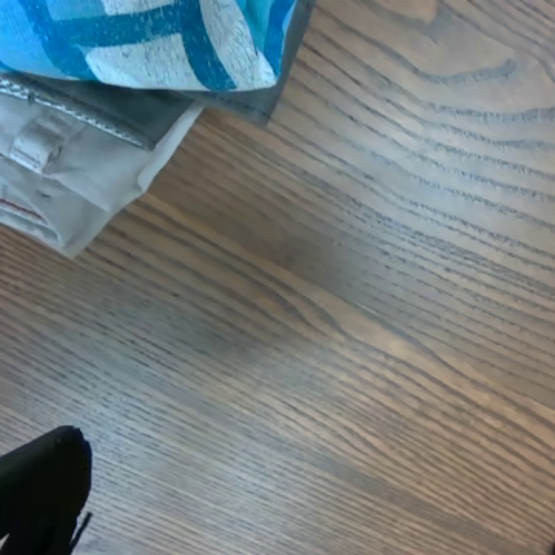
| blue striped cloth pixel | <113, 37> |
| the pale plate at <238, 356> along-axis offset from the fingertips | Not in the image |
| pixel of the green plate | Green plate not found |
